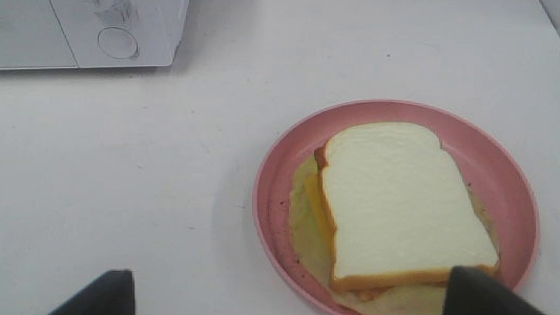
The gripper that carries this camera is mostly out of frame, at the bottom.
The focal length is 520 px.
Tell me the distance from the viewpoint to the sandwich at (398, 201).
A: 176 millimetres
B: 748 millimetres
C: 363 millimetres
-> C
Relative to where the hand is now, is the sandwich at (398, 201) left or right?
A: right
B: left
-> A
Quick one: lateral offset from the jaws to the round pink plate at (269, 190)?
-> Left 9 millimetres.
Measured only along the gripper's pointing direction, how far away from the fingertips is the round pink plate at (269, 190)?
A: 135 millimetres
B: 286 millimetres
C: 30 millimetres
D: 64 millimetres
-> B
